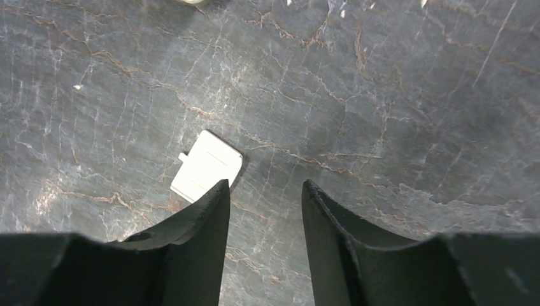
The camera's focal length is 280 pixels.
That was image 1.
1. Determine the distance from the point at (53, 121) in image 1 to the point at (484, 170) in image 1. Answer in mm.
284 millimeters
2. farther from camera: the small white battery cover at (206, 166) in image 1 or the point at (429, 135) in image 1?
the small white battery cover at (206, 166) in image 1
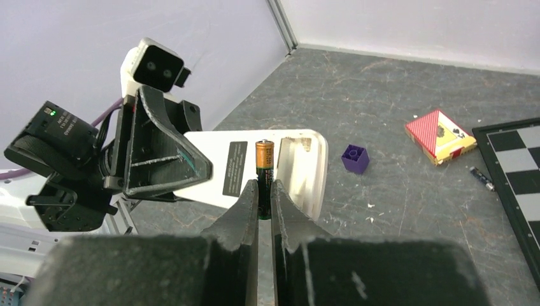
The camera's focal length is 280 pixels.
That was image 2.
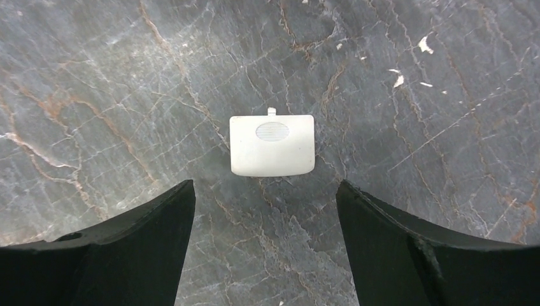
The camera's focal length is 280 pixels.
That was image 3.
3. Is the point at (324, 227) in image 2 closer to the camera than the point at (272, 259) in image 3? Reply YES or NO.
NO
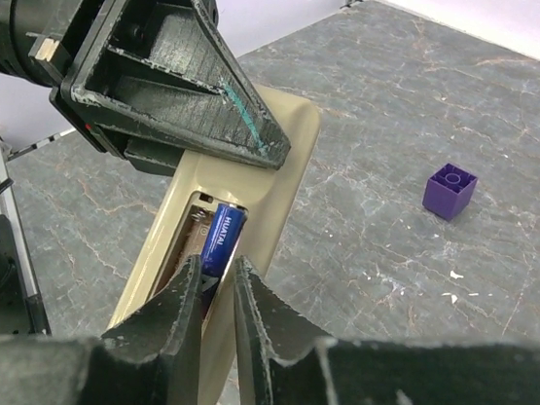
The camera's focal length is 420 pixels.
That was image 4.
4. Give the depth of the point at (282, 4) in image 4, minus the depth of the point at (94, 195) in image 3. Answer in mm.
643 millimeters
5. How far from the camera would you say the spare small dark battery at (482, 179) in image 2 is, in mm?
393 millimeters
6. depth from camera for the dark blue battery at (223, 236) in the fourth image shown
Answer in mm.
151 millimeters
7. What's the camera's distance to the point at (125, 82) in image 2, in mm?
266 millimeters
